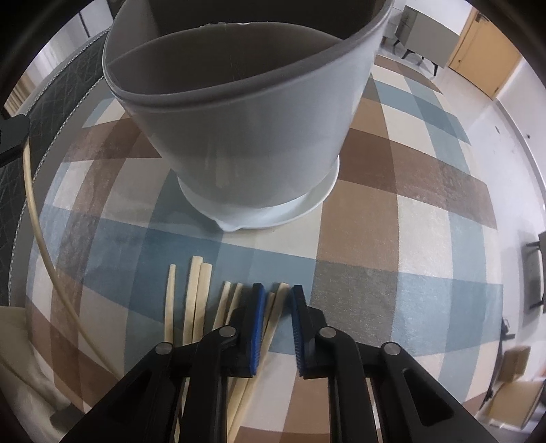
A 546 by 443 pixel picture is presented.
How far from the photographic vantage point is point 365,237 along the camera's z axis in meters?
0.140

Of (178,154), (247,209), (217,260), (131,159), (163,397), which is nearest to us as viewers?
(163,397)

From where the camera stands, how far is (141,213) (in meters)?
0.141

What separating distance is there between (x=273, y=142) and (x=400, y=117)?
21.5cm

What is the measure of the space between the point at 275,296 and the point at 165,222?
96 mm

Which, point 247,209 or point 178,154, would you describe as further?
point 247,209

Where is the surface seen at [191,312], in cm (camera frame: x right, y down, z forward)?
(-5.6, 4.8, 12.0)

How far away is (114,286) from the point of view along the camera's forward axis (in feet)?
0.405

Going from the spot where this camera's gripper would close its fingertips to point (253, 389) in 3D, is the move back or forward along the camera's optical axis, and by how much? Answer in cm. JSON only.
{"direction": "back", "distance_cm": 2.0}

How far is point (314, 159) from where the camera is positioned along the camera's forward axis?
0.080m

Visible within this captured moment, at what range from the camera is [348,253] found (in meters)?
0.137

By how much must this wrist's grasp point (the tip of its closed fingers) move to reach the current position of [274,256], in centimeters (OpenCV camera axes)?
(-0.4, -2.4, 0.6)

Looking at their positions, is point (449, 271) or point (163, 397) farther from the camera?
point (449, 271)

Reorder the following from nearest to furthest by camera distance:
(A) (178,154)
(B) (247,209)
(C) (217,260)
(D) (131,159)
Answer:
(A) (178,154)
(B) (247,209)
(C) (217,260)
(D) (131,159)

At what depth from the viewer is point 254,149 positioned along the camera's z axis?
6.2cm

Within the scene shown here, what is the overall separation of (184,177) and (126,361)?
143 mm

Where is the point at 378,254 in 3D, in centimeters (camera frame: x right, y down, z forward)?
(7.0, 1.2, 13.7)

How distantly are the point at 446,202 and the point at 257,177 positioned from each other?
0.184 m

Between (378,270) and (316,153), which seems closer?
(316,153)

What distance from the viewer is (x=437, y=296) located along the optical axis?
128 mm

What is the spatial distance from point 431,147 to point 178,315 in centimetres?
28.4

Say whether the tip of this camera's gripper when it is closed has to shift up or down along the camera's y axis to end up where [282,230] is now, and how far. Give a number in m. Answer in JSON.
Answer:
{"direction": "up", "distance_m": 0.041}

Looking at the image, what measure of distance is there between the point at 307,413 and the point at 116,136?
318mm

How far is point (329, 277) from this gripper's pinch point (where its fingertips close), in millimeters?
34

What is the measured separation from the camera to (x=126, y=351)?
11.0 cm

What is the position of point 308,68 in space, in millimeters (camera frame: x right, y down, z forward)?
(7, -37, 35)

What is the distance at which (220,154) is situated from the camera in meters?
0.063
